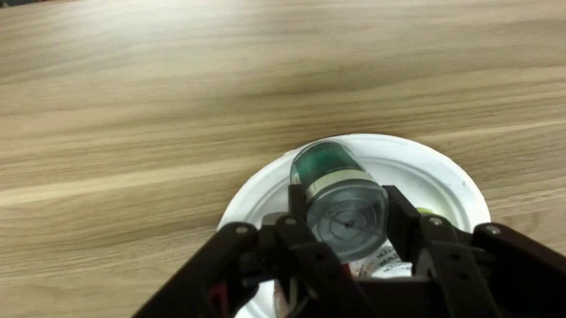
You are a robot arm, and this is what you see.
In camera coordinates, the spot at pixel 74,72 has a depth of 21.6 cm.
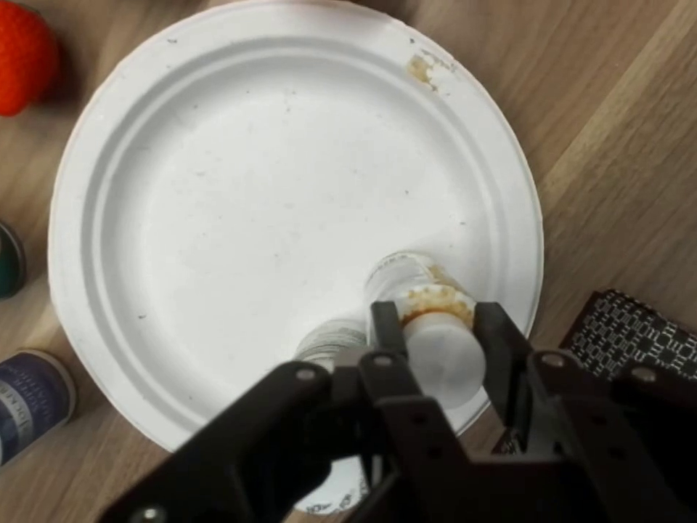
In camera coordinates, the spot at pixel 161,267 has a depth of 25.7 cm.
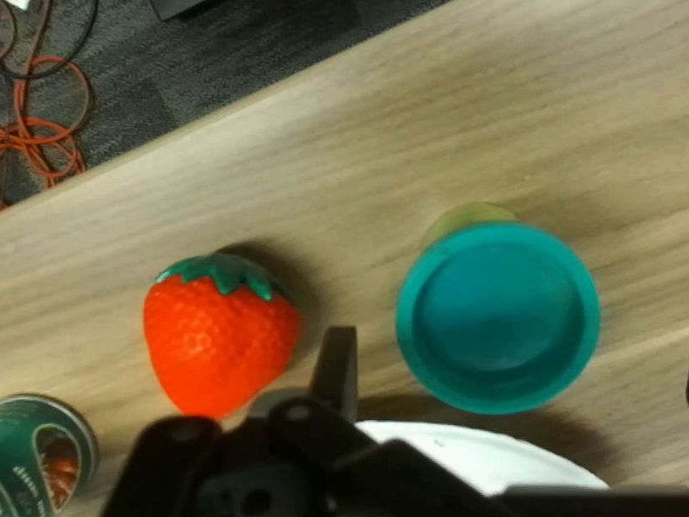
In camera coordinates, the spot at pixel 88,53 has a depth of 127.9 cm.
